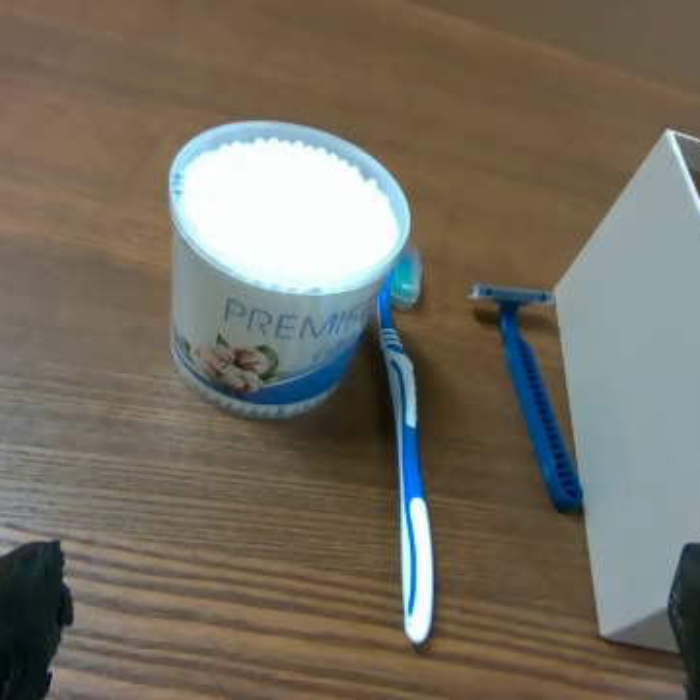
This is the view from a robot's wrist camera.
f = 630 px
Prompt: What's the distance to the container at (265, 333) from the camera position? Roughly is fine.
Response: ~21 cm

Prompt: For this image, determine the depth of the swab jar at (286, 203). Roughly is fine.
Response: ~21 cm

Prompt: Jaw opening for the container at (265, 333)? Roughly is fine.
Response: ~7 cm

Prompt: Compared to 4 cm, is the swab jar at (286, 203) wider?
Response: Yes

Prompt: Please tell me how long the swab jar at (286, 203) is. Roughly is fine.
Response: ~11 cm

